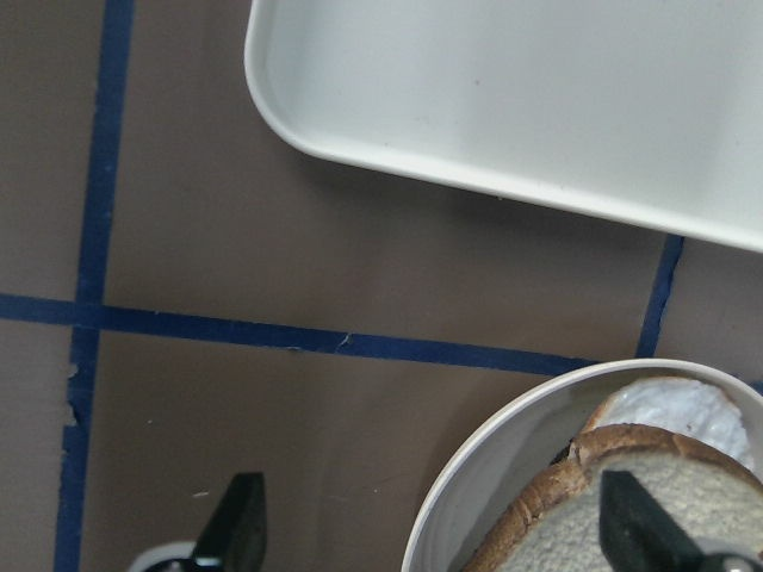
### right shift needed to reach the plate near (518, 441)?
Yes.

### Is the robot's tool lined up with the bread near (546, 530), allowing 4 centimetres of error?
No.

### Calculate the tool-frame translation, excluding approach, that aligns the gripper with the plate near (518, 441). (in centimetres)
Aligning the claw with the plate near (518, 441) in the tool frame takes 4.7 centimetres right and 2.2 centimetres down.

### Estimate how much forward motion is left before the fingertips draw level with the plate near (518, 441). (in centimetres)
Depth-wise, along the approach, the plate near (518, 441) lies in front of the fingers by 8.8 centimetres.

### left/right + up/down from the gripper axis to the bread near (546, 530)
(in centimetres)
To line the gripper up with the bread near (546, 530) in its own frame, it should move 5.3 centimetres right and 4.8 centimetres down.

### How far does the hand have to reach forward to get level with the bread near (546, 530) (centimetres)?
Along where the gripper points, the separation between its tips and the bread near (546, 530) is 5.9 centimetres.

